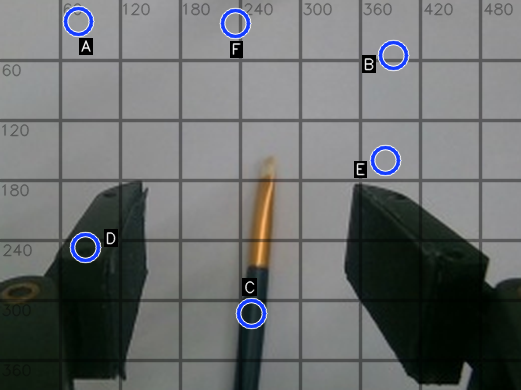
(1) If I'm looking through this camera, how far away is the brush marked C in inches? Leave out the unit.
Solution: 5.6
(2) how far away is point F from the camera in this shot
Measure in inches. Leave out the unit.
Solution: 7.7
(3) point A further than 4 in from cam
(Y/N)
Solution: Y
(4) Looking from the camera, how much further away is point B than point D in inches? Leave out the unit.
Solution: 5.1
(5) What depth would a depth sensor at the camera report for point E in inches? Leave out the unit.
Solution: 7.1
